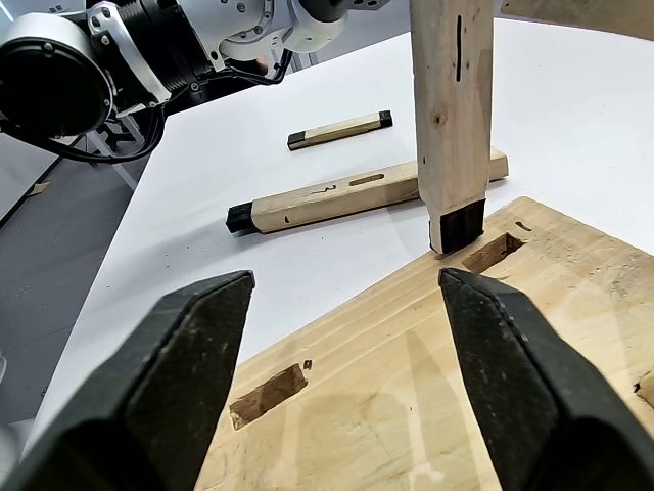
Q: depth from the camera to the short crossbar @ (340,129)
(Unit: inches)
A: ~15.9 in
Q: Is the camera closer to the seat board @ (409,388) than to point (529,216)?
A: yes
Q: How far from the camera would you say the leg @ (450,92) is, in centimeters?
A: ~14.5 cm
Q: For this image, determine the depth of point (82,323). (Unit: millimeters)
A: ~279 mm
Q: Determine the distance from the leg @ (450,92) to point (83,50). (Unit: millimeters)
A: ~240 mm
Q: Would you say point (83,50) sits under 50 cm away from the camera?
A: yes
